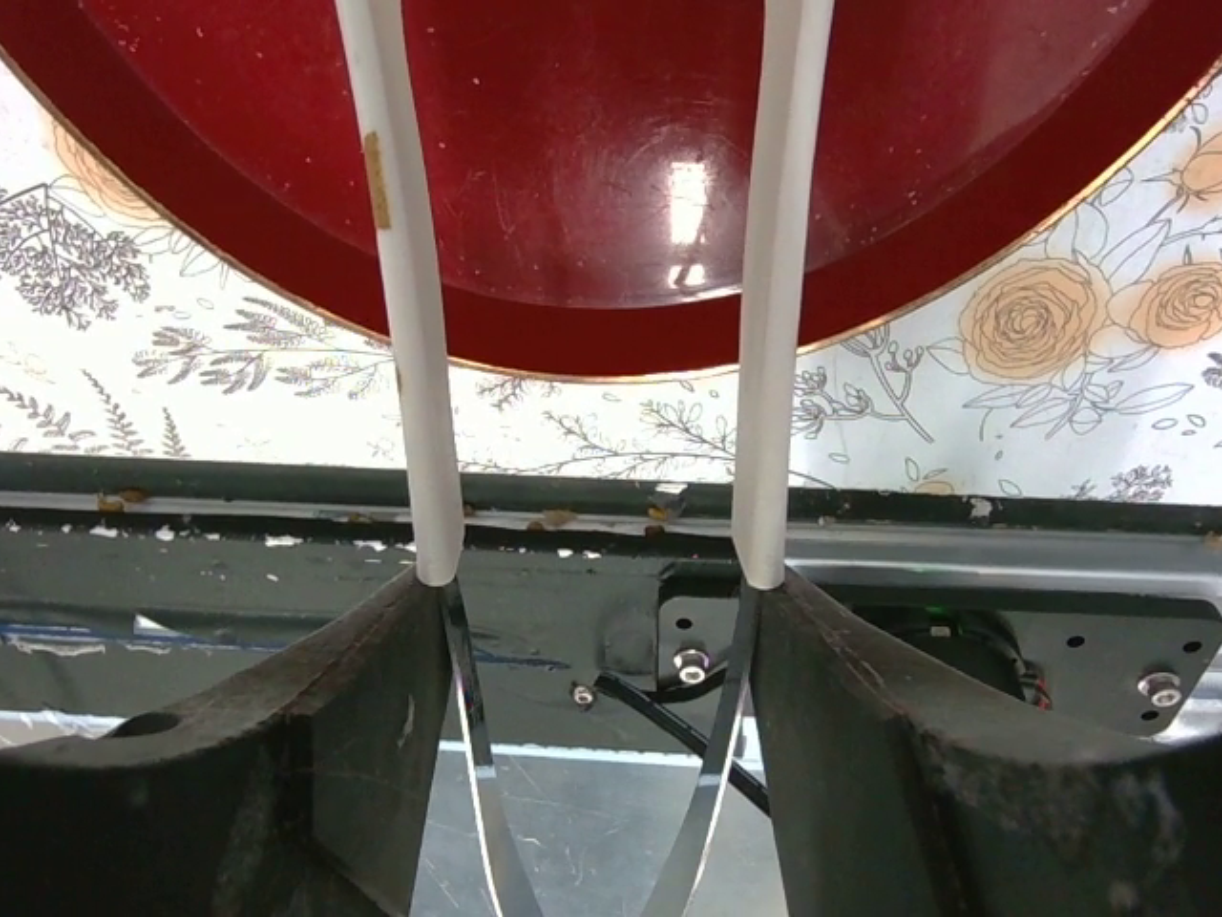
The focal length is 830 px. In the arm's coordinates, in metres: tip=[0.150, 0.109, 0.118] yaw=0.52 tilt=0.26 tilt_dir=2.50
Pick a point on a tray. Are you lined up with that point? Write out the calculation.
Tray: at (608, 325)
Spot straight below the gripper: (641, 306)
Gap right in the picture ≈ -0.010 m
Gap up in the picture ≈ -0.005 m
Picture right, in the arm's axes = (cos(yaw), sin(yaw)) = (cos(0.52), sin(0.52)) = (0.868, 0.497)
Picture up, in the arm's axes = (-sin(yaw), cos(yaw)) = (-0.497, 0.868)
Move = gap right * picture right + gap up * picture up = -0.010 * (0.868, 0.497) + (-0.005) * (-0.497, 0.868) = (-0.006, -0.009) m
Goal = tip + move = (0.150, 0.109) + (-0.006, -0.009) = (0.144, 0.100) m
Distance to move = sqrt((-0.006)^2 + (-0.009)^2) = 0.011 m
Lined up (within 0.02 m)? 0.011 < 0.02, so yes
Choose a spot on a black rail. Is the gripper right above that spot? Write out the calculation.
Black rail: at (75, 575)
Spot straight below the gripper: (641, 306)
Gap right in the picture ≈ -0.231 m
Gap up in the picture ≈ -0.133 m
Picture right, in the arm's axes = (cos(yaw), sin(yaw)) = (cos(0.52), sin(0.52)) = (0.868, 0.497)
Picture up, in the arm's axes = (-sin(yaw), cos(yaw)) = (-0.497, 0.868)
Move = gap right * picture right + gap up * picture up = -0.231 * (0.868, 0.497) + (-0.133) * (-0.497, 0.868) = (-0.134, -0.230) m
Goal = tip + move = (0.150, 0.109) + (-0.134, -0.230) = (0.016, -0.121) m
Distance to move = sqrt((-0.134)^2 + (-0.230)^2) = 0.266 m
Lined up (within 0.02 m)? 0.266 >= 0.02, so no
